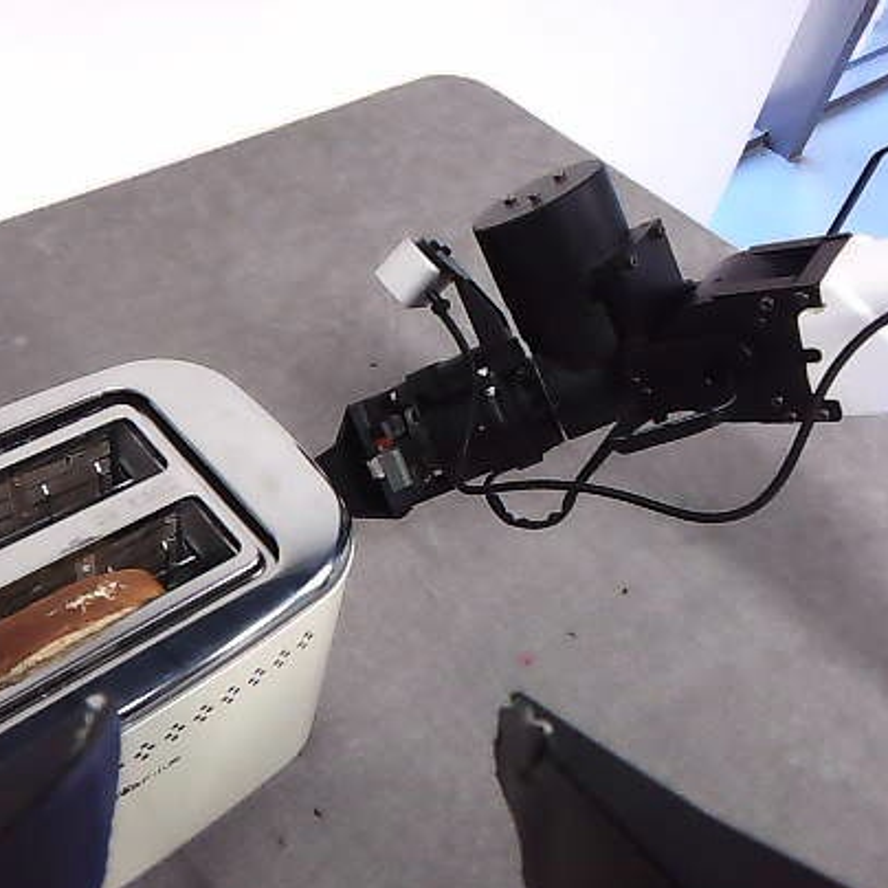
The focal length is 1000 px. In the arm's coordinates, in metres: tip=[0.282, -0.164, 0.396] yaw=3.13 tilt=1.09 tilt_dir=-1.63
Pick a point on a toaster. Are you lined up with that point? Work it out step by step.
Toaster: at (231, 686)
Spot straight below the gripper: below the image
Offset right in the image ≈ -0.014 m
Offset up in the image ≈ 0.153 m
Image right, in the arm's axes = (cos(yaw), sin(yaw)) = (cos(3.13), sin(3.13)) = (-1.000, 0.012)
Image up, in the arm's axes = (-sin(yaw), cos(yaw)) = (-0.012, -1.000)
Move = offset right · image right + offset up · image up = -0.014 · (-1.000, 0.012) + 0.153 · (-0.012, -1.000) = (0.012, -0.153) m
Goal = tip + move = (0.282, -0.164) + (0.012, -0.153) = (0.294, -0.317) m
Length of the move = √(0.012² + (-0.153)²) = 0.153 m
Lined up (within 0.02 m)? 0.153 ≥ 0.02, so no
